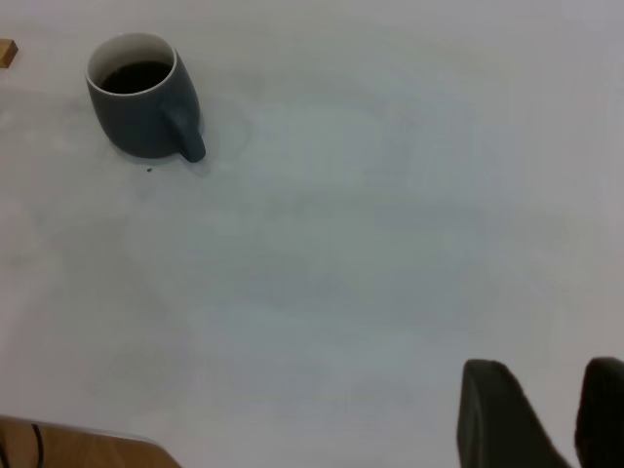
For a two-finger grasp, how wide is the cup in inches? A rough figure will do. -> around 4 inches
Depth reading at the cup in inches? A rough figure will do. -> around 21 inches
